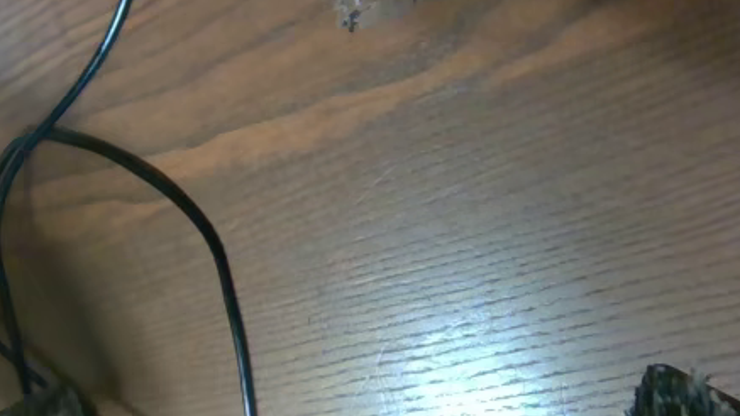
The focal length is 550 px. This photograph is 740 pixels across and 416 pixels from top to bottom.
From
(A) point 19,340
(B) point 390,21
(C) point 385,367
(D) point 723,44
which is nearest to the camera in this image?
(D) point 723,44

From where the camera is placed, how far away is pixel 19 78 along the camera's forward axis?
0.261 m

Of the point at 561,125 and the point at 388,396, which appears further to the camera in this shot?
the point at 388,396

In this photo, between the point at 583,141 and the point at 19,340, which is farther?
the point at 19,340

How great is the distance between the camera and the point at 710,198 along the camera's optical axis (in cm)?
18.2

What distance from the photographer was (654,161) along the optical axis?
0.185 m

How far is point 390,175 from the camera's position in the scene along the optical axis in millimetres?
213

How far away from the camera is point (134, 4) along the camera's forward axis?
0.772 ft

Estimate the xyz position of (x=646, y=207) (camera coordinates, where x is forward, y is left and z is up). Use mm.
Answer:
(188, -92, 0)

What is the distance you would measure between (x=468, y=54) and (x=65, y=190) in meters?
0.201

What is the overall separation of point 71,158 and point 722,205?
0.884 feet

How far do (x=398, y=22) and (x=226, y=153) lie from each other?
0.292ft

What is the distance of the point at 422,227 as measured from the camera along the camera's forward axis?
212mm

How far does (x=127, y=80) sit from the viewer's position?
24.2 centimetres

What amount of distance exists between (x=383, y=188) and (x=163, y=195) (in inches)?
4.10

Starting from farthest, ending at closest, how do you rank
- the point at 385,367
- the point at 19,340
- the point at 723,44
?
the point at 19,340 → the point at 385,367 → the point at 723,44

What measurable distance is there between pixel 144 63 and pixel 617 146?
0.192 metres

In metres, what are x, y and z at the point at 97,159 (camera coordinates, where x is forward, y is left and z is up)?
(0.254, 0.129, 0.023)

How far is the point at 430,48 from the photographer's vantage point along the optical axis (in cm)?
20.1

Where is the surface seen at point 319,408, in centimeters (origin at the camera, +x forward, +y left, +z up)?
(24.0, 2.3, -8.9)

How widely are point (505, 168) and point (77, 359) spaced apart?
23.9 centimetres

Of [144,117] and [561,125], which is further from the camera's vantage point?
[144,117]

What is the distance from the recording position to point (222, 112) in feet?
0.756
